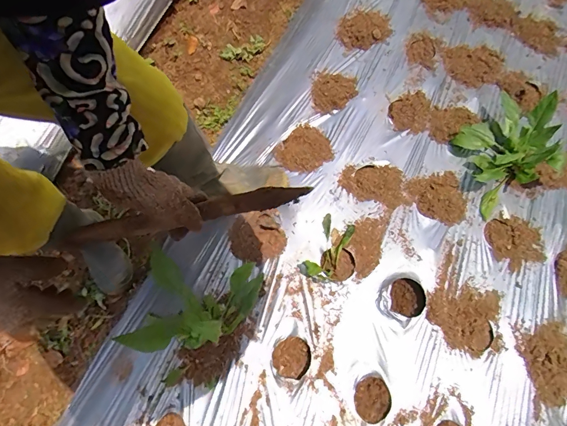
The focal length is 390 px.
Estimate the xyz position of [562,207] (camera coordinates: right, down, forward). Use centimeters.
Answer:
(65.3, -1.2, 91.3)

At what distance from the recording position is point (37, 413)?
35.67 inches

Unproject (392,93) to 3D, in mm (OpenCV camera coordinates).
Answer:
(275, -302, 982)

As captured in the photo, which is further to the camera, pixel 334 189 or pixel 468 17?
pixel 468 17

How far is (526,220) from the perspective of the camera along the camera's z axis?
888 millimetres

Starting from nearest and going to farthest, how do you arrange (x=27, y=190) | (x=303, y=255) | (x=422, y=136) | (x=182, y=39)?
(x=27, y=190)
(x=303, y=255)
(x=422, y=136)
(x=182, y=39)

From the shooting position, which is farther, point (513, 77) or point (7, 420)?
point (513, 77)

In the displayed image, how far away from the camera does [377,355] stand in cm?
75.7

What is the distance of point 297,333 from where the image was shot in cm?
78.0

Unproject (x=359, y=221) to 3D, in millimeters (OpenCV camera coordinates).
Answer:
(169, 19, 869)

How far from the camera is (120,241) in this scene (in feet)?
3.483

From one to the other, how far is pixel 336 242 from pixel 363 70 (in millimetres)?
474

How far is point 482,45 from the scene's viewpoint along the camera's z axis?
1.067m

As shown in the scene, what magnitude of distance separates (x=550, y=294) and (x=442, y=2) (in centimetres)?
83.2

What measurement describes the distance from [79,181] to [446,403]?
1.074 meters

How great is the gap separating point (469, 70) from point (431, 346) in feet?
2.343

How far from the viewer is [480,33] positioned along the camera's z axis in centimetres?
109.9

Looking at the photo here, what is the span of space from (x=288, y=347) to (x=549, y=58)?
104.0 cm

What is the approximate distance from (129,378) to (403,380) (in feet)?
1.733

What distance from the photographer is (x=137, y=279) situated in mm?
1020

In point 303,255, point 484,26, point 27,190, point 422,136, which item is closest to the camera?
point 27,190

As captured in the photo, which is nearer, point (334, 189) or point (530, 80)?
point (334, 189)

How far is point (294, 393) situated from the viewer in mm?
739
